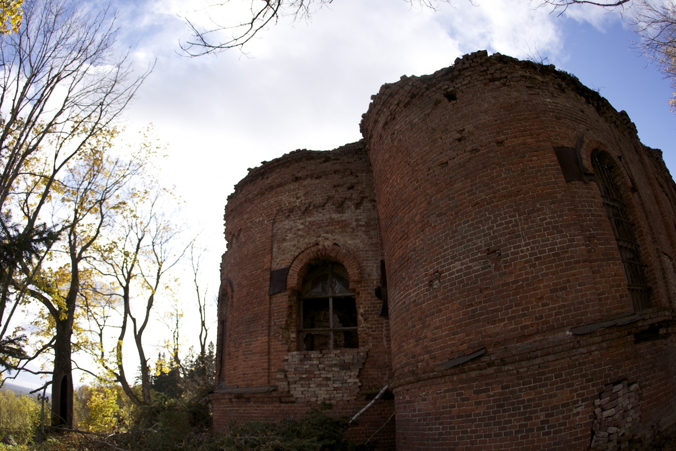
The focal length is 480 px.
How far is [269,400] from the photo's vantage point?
380 inches

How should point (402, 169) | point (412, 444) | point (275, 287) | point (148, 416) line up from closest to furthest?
point (412, 444) < point (402, 169) < point (275, 287) < point (148, 416)

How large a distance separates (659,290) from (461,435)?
12.9 ft

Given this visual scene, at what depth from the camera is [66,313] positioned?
1511 cm

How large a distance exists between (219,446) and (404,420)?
282 centimetres

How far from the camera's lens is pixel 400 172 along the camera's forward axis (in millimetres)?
8399

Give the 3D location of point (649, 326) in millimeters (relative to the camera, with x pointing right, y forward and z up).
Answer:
(3862, 6250, -1271)

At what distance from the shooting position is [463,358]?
21.0 ft

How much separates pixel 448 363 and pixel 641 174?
254 inches

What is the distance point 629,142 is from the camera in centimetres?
1040

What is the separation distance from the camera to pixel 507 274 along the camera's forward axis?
21.5 feet

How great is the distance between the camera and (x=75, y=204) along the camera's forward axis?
16.6 m

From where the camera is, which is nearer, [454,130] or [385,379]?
[454,130]

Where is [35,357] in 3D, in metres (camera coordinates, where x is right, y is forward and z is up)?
(-3.60, 5.34, -1.57)

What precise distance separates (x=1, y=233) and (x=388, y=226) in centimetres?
597

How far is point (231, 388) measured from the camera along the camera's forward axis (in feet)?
33.6

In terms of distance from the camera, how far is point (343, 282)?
35.0ft

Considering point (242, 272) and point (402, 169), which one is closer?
point (402, 169)

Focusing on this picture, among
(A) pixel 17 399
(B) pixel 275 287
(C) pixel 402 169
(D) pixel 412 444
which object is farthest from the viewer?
(A) pixel 17 399

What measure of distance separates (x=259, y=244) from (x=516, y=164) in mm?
6237

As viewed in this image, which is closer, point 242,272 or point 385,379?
point 385,379

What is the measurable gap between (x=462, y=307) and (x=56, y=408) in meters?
14.0

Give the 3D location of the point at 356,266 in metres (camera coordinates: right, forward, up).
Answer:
(0.37, 10.14, -0.87)
